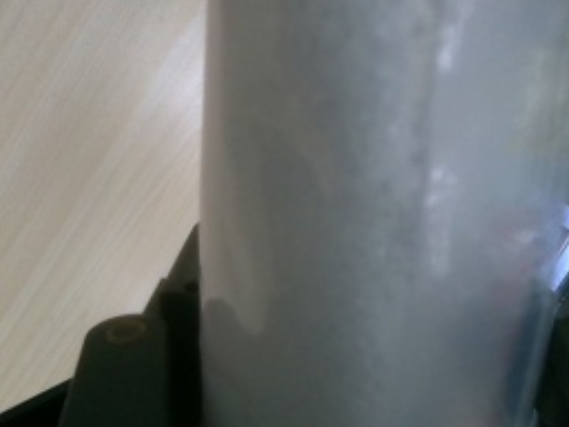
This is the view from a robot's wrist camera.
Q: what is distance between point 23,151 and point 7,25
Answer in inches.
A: About 2 inches.
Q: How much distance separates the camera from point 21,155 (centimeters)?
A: About 21 centimeters.
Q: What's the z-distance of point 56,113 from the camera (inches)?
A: About 9 inches.
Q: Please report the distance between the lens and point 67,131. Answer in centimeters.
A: About 23 centimeters.
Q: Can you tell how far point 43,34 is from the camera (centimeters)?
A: About 19 centimeters.
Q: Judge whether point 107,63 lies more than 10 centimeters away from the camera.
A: Yep.
